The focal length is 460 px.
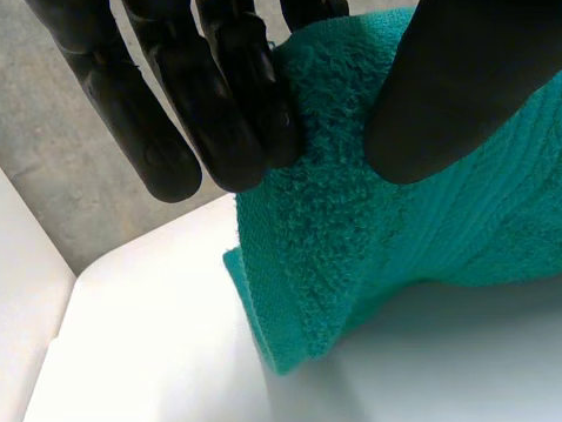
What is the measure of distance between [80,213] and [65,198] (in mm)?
26

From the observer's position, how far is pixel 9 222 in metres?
0.501

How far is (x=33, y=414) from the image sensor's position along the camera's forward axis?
361mm

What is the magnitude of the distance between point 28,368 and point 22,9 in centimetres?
37.3

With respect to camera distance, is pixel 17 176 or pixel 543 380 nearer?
pixel 543 380

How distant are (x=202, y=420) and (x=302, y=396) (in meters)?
0.064

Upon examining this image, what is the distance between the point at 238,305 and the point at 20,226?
30.4cm

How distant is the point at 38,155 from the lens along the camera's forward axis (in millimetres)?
550

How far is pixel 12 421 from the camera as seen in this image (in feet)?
1.158

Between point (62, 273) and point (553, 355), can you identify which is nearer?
point (553, 355)

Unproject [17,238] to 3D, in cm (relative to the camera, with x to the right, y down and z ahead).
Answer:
(-28.3, 2.9, 49.9)

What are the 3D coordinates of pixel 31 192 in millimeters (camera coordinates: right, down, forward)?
(-302, -23, 561)

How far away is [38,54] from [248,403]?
45.4 centimetres

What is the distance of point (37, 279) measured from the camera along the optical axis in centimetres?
49.4

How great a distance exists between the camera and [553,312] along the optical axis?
0.236 meters

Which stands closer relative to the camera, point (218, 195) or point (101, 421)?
point (101, 421)

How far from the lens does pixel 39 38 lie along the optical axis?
0.510 m

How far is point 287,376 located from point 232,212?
0.300 meters

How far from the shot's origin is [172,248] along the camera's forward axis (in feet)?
1.734

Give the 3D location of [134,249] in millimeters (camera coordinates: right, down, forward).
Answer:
(-180, 47, 575)

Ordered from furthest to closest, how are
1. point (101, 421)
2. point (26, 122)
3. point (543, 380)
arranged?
point (26, 122)
point (101, 421)
point (543, 380)

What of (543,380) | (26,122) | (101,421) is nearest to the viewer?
(543,380)

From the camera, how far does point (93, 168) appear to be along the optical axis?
572mm
